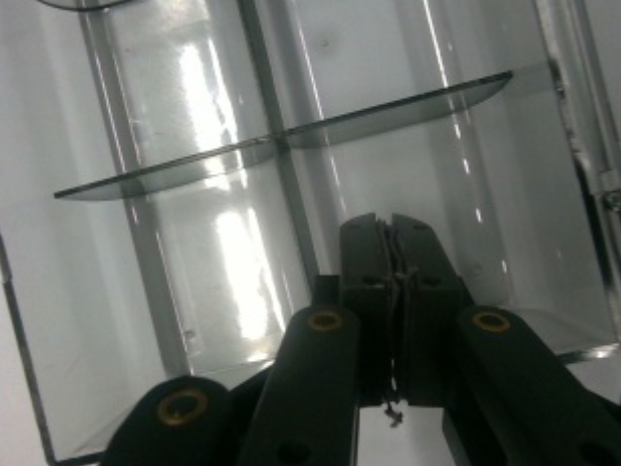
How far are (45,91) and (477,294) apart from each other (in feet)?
0.449

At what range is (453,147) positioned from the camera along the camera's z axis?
0.125 m

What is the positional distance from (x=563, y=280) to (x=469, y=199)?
0.120 feet

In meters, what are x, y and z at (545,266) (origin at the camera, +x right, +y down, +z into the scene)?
(0.069, 0.010, 0.124)

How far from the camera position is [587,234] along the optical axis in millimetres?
80

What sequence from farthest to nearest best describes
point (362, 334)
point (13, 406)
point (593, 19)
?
point (13, 406) > point (593, 19) > point (362, 334)

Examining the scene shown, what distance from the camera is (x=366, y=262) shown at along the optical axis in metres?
0.084

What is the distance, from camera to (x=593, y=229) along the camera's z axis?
78mm

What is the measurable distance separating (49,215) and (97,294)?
1.10 inches

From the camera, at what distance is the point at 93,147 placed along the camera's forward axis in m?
0.139

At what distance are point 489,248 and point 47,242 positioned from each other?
11.9cm

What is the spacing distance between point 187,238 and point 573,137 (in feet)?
0.350

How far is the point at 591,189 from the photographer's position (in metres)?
0.078

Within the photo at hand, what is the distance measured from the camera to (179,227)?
0.138m

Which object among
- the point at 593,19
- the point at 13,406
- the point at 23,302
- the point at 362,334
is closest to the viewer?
the point at 362,334

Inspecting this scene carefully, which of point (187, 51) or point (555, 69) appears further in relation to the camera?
point (187, 51)

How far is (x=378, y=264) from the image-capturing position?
83 mm

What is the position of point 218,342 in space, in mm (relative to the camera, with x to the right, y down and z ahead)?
(-28, 34, 138)

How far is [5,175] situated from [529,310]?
0.139 metres

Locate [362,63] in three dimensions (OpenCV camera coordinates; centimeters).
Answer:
(1.6, -5.0, 12.8)

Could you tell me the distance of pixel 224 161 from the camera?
0.125 metres

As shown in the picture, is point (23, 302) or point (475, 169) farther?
point (475, 169)

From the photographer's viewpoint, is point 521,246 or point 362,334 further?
point 521,246
